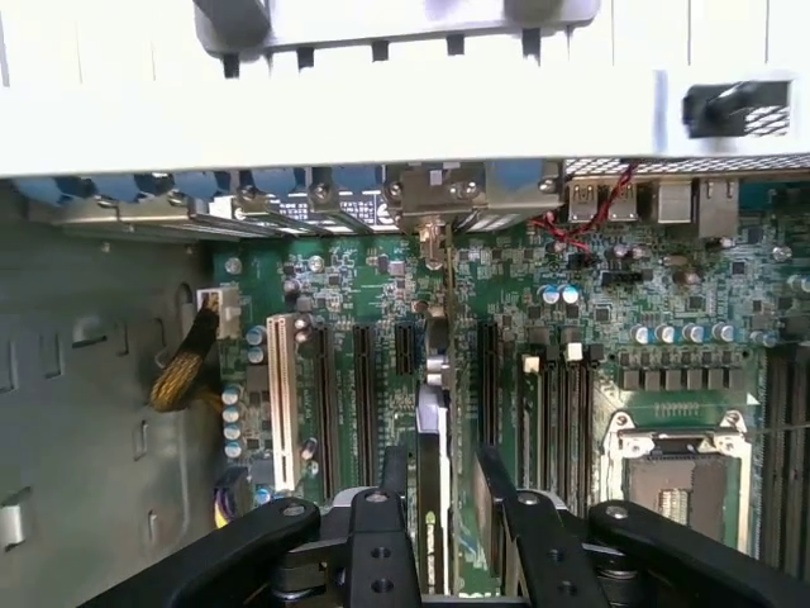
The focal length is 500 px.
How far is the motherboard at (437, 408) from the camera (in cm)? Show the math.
True size ~ 28.3 cm
Opposite edges: (224, 434), (791, 367)
Size in pixels = sqrt((791 - 224)**2 + (434 - 367)**2) = 571 px
Distance from the camera = focal length * true size / size in pixels = 500 * 28.3 / 571 = 24.8 cm
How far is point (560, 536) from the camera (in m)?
0.088
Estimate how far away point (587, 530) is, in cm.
9.9
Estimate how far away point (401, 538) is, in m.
0.088
